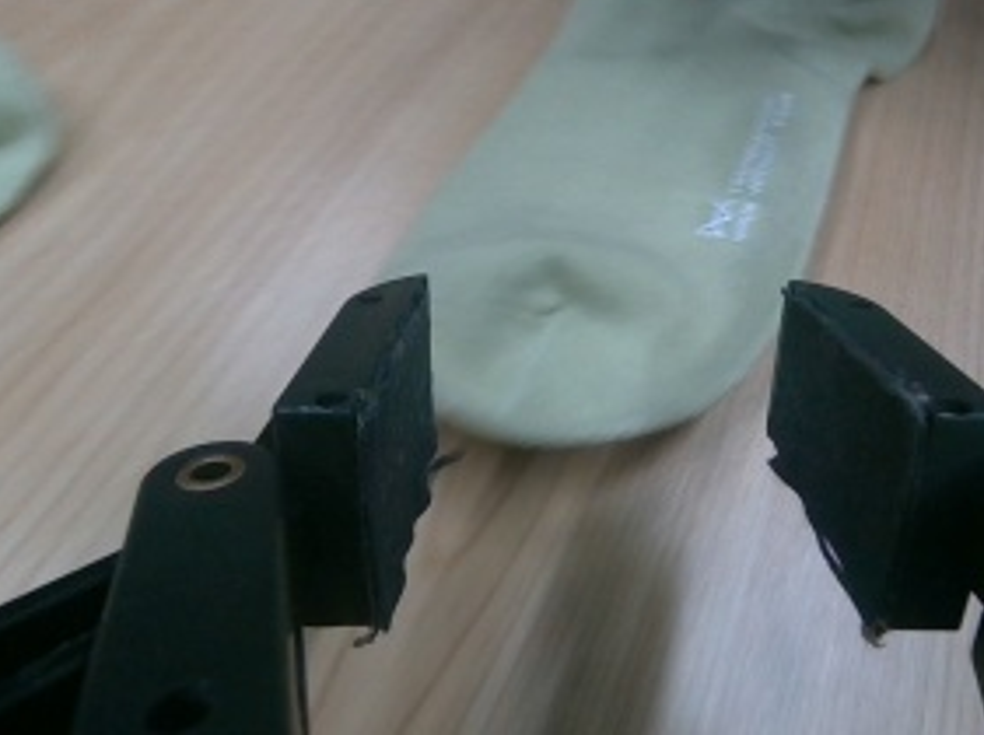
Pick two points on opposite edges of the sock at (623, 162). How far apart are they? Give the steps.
Actual size ≈ 7.5 cm
Opposite edges: (513, 105), (805, 257)
Size in pixels = √((805 - 513)² + (257 - 105)²) = 329 px
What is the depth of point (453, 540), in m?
0.120
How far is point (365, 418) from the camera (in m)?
0.069
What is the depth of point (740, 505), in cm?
12.8
